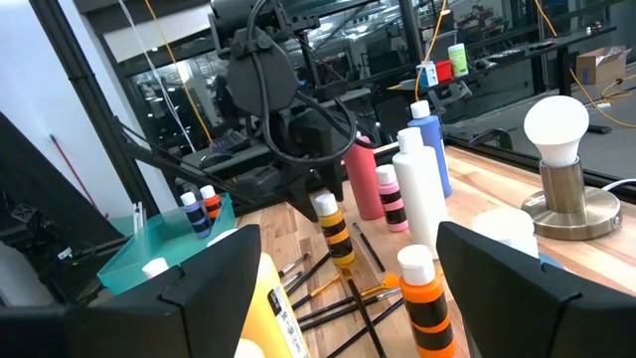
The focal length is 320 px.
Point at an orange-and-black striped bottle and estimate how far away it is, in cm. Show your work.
Location: (420, 279)
Endpoints: (406, 306), (444, 298)
Apparent size = √((444 − 406)² + (306 − 298)²) = 39 px
Real size ≈ 3.1 cm
Depth = focal length × real size ÷ apparent size = 320 × 3.1 ÷ 39 = 25.4 cm
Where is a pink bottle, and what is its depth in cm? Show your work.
Location: (388, 190)
Endpoints: (382, 165), (399, 231)
Apparent size = √((399 − 382)² + (231 − 165)²) = 68 px
Real size ≈ 10.3 cm
Depth = focal length × real size ÷ apparent size = 320 × 10.3 ÷ 68 = 48.5 cm
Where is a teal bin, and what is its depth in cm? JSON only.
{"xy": [166, 239], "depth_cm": 74.0}
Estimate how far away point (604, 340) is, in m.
0.051
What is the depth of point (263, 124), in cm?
29.7
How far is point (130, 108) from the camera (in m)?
3.384
